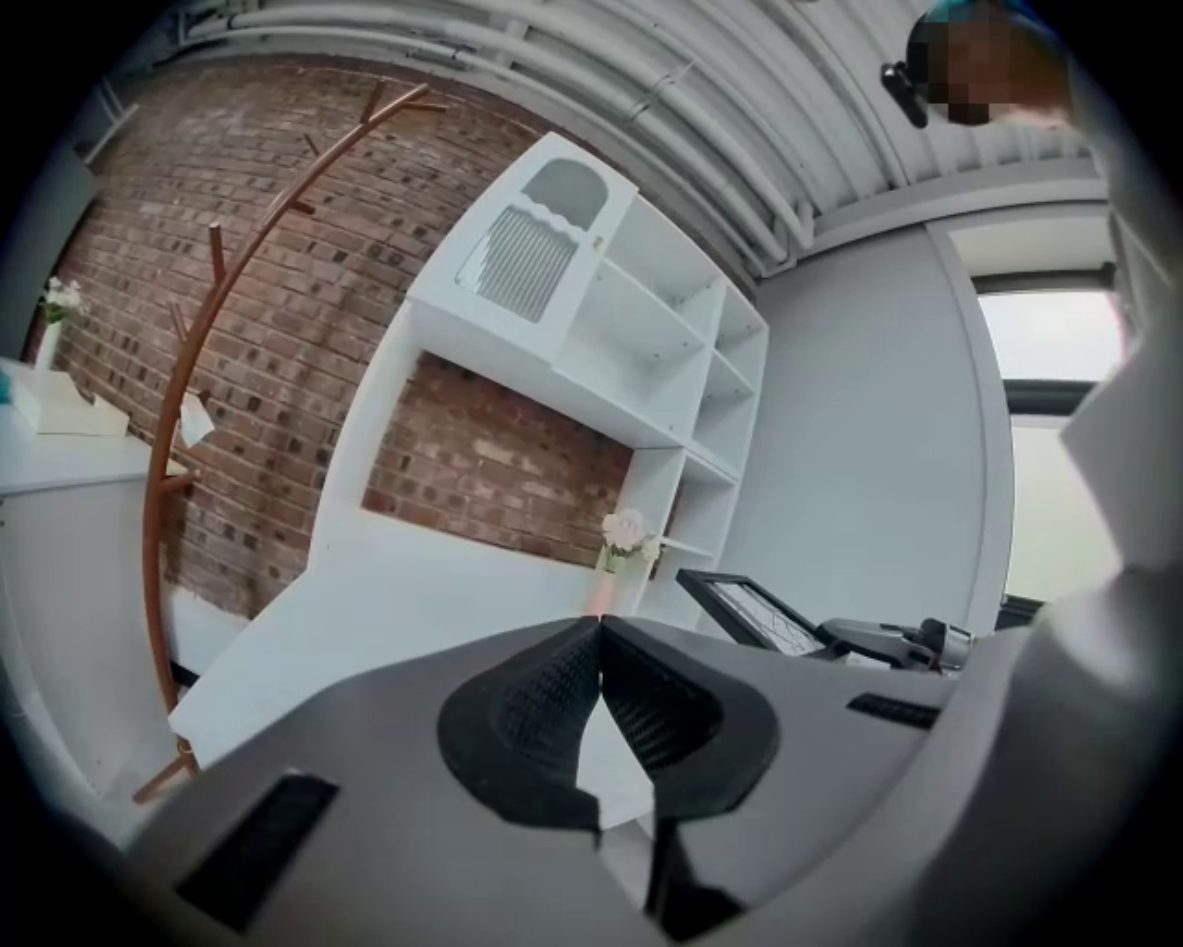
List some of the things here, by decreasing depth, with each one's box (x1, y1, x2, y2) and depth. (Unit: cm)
- white flower vase: [584, 570, 617, 616]; 67.0 cm
- white cabinet: [172, 135, 767, 825]; 51.7 cm
- white shelf cabinet: [409, 135, 767, 629]; 51.7 cm
- black framed picture: [677, 570, 834, 657]; 23.1 cm

